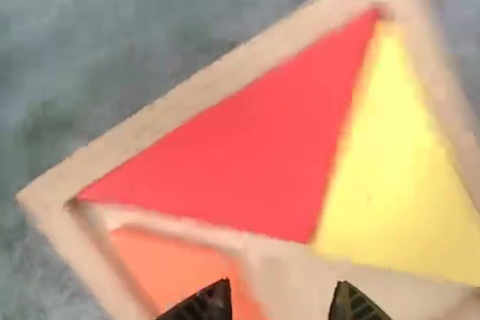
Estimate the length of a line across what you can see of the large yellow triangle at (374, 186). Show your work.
Physical span ~ 4.1 cm
Endpoints: (323, 210), (450, 153)
Span in the image = sqrt((450 - 323)**2 + (210 - 153)**2) = 139 px
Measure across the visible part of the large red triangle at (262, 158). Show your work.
Physical span ~ 4.9 cm
Endpoints: (225, 99), (310, 236)
Span in the image = sqrt((310 - 225)**2 + (236 - 99)**2) = 161 px
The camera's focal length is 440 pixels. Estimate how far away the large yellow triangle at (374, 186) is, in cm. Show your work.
Distance from the camera = focal length * physical span / span in the image = 440 * 4.1 / 139 = 13.0 cm
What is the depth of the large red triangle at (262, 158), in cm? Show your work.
Distance from the camera = focal length * physical span / span in the image = 440 * 4.9 / 161 = 13.4 cm
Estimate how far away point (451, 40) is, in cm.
13.0
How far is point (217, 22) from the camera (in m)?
0.125
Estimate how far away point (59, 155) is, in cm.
13.4
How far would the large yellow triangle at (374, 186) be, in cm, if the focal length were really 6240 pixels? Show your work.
Distance from the camera = focal length * physical span / span in the image = 6240 * 4.1 / 139 = 184.1 cm
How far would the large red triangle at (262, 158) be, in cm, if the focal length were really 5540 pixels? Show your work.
Distance from the camera = focal length * physical span / span in the image = 5540 * 4.9 / 161 = 168.6 cm
